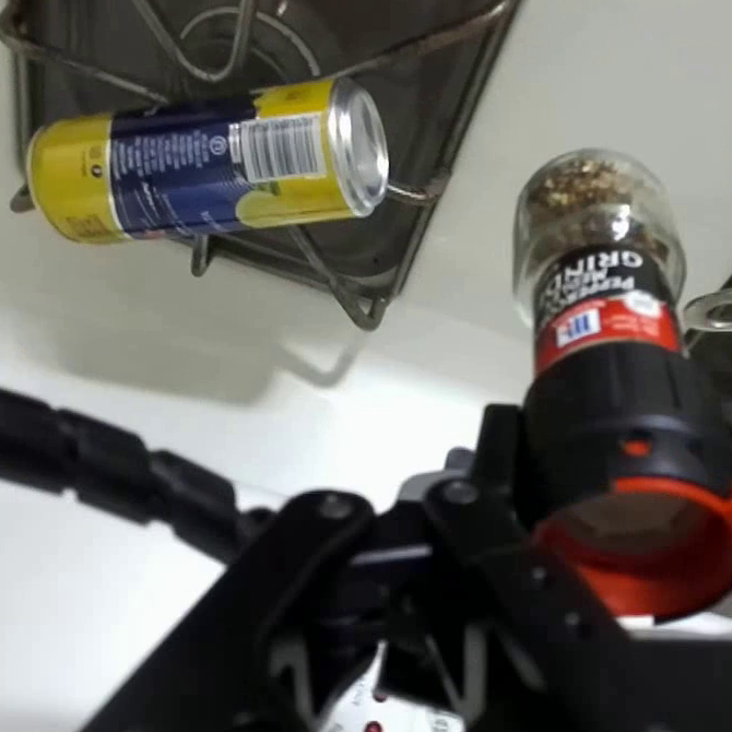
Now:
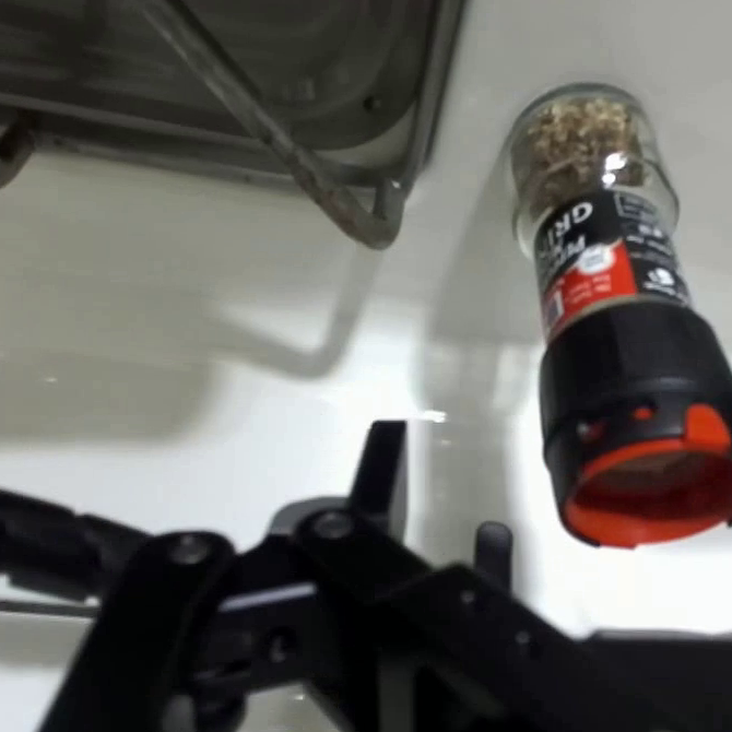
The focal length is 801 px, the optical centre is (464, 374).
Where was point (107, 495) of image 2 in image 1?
[195, 435]
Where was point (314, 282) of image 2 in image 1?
[332, 339]
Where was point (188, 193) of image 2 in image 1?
[280, 285]
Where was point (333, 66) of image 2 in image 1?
[361, 242]
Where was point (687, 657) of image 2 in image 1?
on the gripper
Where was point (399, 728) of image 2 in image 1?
on the gripper
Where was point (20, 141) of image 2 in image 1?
[209, 254]
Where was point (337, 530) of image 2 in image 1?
on the gripper
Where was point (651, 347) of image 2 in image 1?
moved
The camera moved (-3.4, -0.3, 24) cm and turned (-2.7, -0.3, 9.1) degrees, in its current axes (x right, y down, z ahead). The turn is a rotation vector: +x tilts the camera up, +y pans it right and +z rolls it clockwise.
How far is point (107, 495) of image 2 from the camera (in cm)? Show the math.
Same point in image 1: (195, 435)
Lens distortion: small
Without the rotation = (195, 435) rotated by (2.7, 0.3, -9.1) degrees = (211, 438)
Parallax in x = 211 - 107 = 104 px
Pixels from centre = 211 - 464 = -253 px
Depth = (focal length · move right - pixels from centre · move ahead) / parallax = (801 · (-3.4) - (-253) · 24) / 104 = (-2723.4 - (-6072)) / 104 = 3348.6 / 104 = 32.2 cm
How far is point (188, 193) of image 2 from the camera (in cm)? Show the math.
Same point in image 1: (280, 285)
Lens distortion: small
Without the rotation = (280, 285) rotated by (2.7, 0.3, -9.1) degrees = (269, 277)
Parallax in y = 277 - 193 = 84 px
Pixels from centre = 277 - 374 = -97 px
Depth = (focal length · move down - pixels from centre · move ahead) / parallax = (801 · (-0.3) - (-97) · 24) / 84 = (-240.3 - (-2328)) / 84 = 2087.7 / 84 = 24.9 cm
